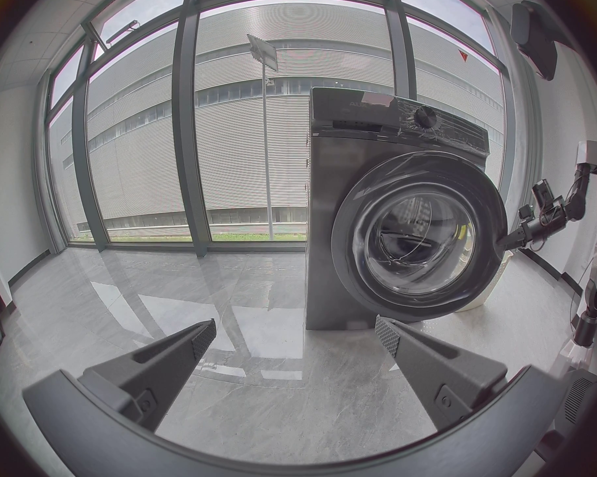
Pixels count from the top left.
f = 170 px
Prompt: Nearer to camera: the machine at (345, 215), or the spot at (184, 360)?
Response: spot at (184, 360)

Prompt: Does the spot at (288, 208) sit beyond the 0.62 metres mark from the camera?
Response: yes

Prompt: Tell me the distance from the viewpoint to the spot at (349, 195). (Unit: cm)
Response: 40.6

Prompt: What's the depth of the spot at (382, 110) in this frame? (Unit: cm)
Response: 31.6

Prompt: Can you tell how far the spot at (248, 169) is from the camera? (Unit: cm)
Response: 109.9

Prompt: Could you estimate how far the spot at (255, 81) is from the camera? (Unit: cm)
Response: 82.9

